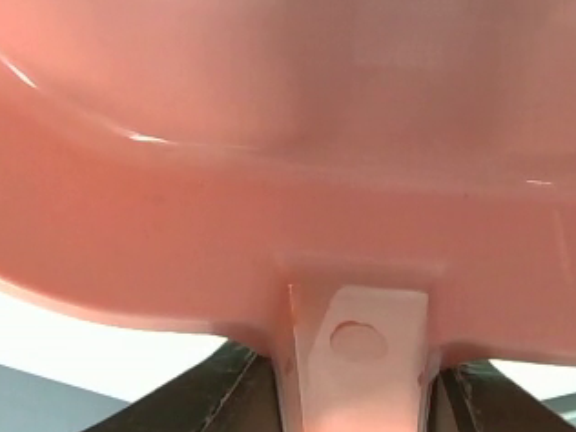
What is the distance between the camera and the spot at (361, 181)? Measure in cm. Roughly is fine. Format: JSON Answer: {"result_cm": 12}
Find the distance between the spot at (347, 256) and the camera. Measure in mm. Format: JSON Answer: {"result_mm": 117}
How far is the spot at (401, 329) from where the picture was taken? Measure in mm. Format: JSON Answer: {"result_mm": 111}
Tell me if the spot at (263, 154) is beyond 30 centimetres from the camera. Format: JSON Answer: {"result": false}
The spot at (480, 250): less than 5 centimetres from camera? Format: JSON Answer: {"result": false}
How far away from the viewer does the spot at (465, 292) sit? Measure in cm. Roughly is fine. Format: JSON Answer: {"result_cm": 11}
